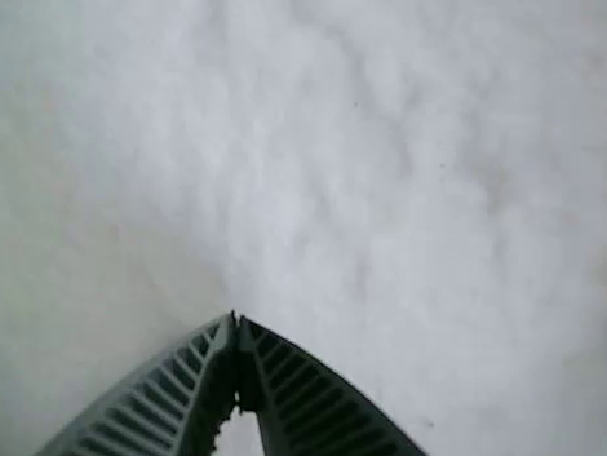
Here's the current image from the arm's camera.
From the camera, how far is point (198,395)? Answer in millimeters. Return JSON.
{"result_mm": 103}
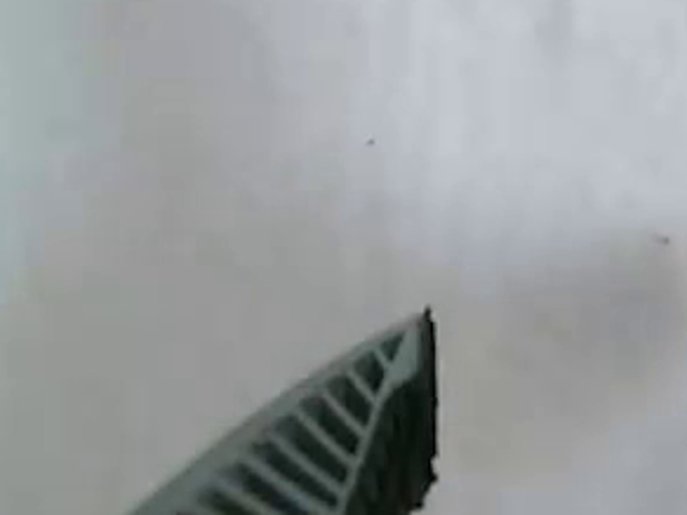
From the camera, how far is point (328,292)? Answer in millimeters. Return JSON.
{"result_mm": 157}
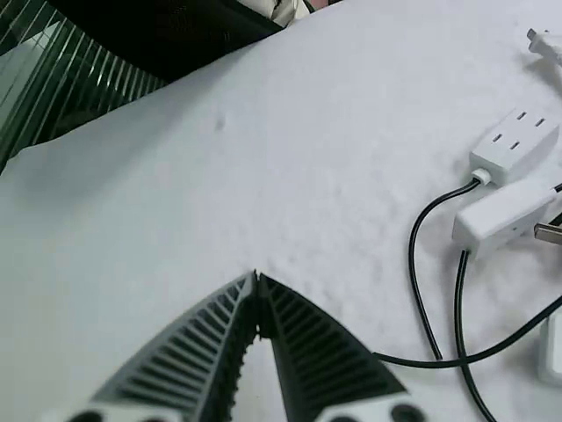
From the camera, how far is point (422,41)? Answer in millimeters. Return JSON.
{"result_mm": 299}
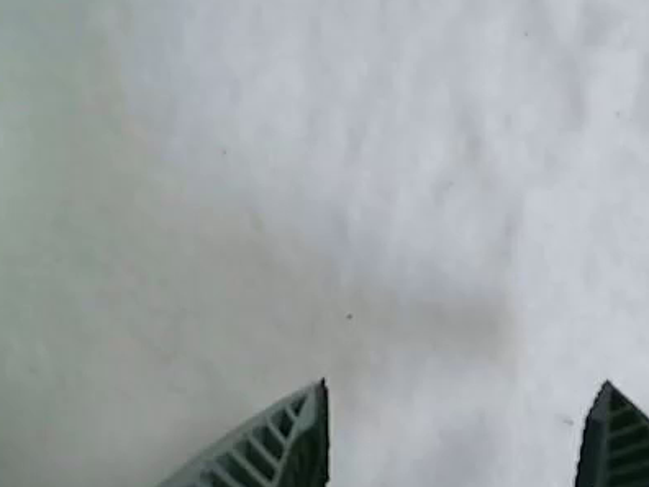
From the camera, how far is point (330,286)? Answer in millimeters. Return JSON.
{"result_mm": 139}
